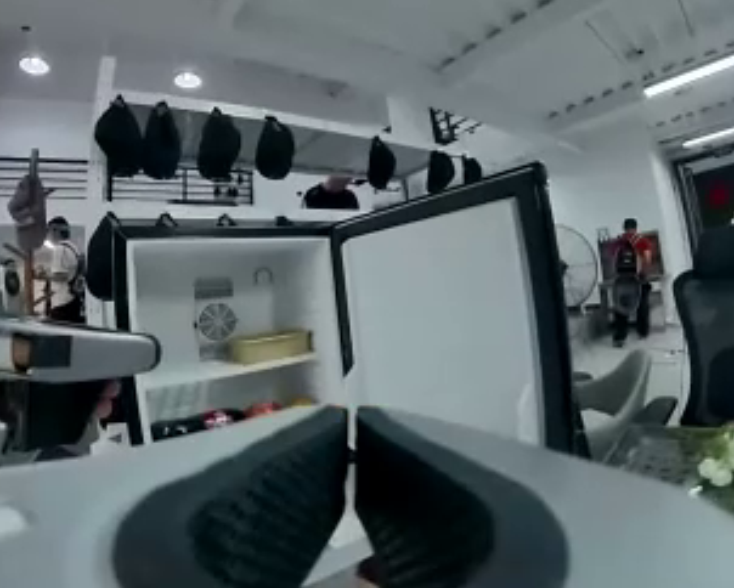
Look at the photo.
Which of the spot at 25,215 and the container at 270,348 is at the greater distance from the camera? spot at 25,215
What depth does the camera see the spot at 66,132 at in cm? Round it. 314
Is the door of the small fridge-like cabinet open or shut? Wide open
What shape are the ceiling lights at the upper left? They look round.
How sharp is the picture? The picture is somewhat soft and blurry, with little fine detail.
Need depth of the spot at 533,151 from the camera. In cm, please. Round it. 426
